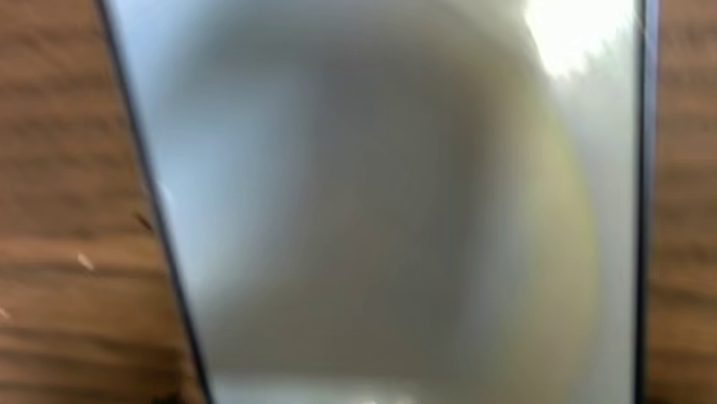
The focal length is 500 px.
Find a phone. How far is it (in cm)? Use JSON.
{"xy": [392, 129], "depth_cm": 8.0}
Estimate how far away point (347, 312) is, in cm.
8.9
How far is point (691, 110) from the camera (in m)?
0.079
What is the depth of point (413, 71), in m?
0.077
